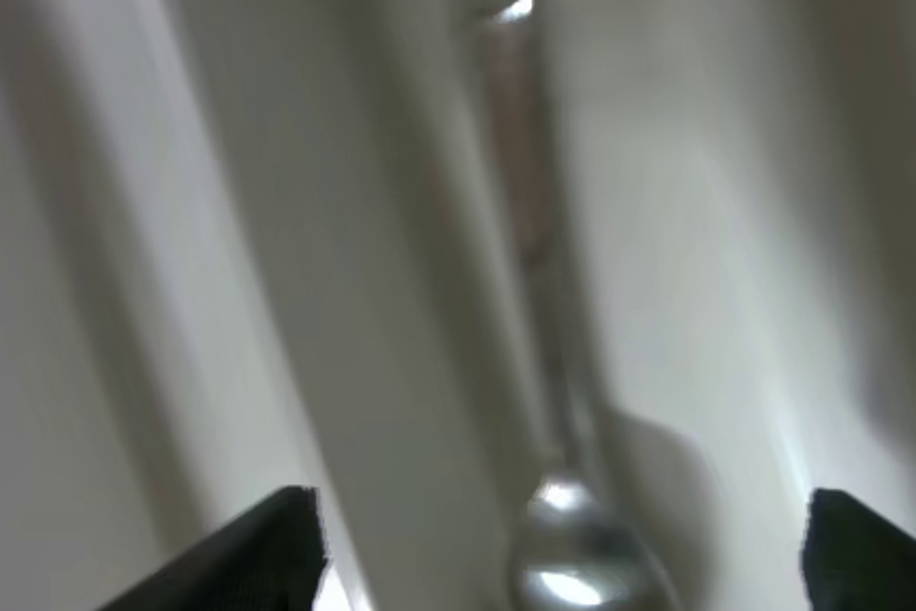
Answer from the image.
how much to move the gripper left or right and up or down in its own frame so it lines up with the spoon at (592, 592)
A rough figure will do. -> 1 cm right, 7 cm down
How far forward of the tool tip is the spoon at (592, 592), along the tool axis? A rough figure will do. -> approx. 5 cm
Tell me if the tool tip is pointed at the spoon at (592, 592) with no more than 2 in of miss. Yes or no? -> no
